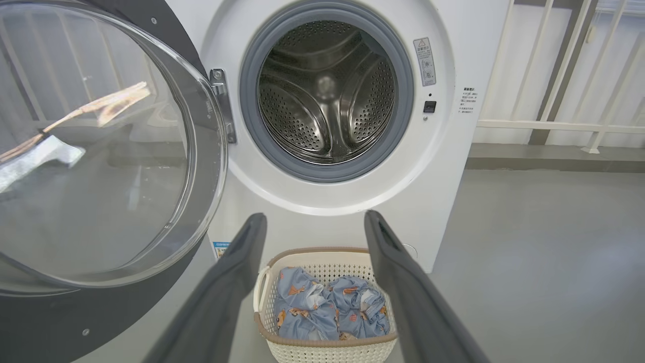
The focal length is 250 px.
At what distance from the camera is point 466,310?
1.940 ft

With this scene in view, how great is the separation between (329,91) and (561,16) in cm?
127.6

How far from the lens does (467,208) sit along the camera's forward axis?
0.996 metres

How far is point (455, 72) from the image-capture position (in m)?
0.438

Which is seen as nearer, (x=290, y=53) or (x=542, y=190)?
(x=290, y=53)

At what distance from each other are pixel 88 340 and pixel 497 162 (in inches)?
64.69

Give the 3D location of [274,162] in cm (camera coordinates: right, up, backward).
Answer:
(-10.2, 2.9, -54.2)

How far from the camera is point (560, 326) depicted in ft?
1.791

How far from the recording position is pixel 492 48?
41.8 centimetres

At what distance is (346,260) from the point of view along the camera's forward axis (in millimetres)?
609

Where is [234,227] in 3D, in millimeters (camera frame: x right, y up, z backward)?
(-210, -124, -598)

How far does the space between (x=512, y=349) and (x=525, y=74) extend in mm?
1302

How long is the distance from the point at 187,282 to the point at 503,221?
3.543ft

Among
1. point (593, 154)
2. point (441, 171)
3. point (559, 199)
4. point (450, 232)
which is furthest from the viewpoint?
point (593, 154)

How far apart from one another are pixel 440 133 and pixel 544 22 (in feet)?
3.930

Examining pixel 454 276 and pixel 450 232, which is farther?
pixel 450 232

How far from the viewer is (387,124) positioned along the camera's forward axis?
0.515 meters

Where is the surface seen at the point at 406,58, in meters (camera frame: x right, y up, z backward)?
(0.152, 0.211, -0.443)

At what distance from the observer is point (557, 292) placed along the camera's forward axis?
63.2cm

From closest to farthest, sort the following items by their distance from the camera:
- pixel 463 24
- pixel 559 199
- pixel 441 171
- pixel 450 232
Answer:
pixel 463 24 < pixel 441 171 < pixel 450 232 < pixel 559 199

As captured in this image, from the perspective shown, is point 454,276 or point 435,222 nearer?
point 435,222

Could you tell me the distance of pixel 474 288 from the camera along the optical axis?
0.649m

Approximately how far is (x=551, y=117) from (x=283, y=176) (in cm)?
164.4
